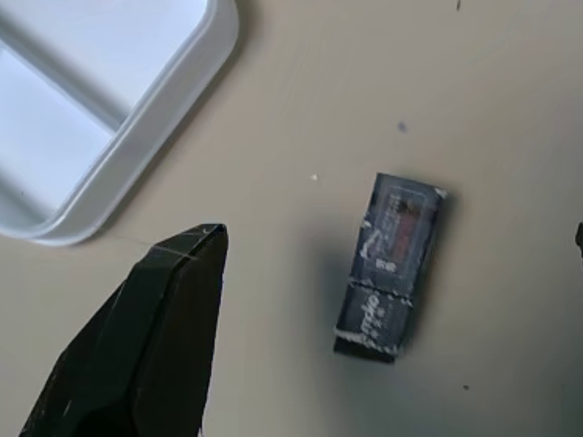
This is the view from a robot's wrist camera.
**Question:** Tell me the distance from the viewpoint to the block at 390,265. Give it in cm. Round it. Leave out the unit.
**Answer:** 14

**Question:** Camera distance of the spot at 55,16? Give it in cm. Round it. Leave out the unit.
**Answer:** 17

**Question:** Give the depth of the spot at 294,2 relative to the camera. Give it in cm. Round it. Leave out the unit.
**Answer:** 16

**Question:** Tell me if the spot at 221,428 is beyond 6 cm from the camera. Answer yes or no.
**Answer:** yes

